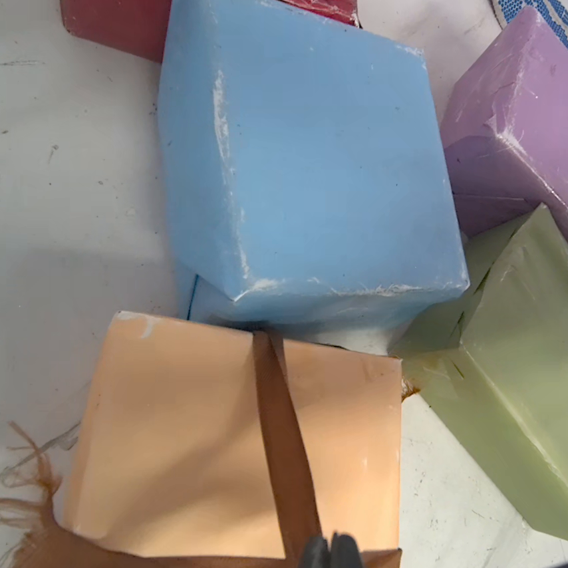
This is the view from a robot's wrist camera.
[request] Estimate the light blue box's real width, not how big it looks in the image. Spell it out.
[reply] one hundred thirty-nine millimetres
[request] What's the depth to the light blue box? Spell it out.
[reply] one hundred ninety millimetres
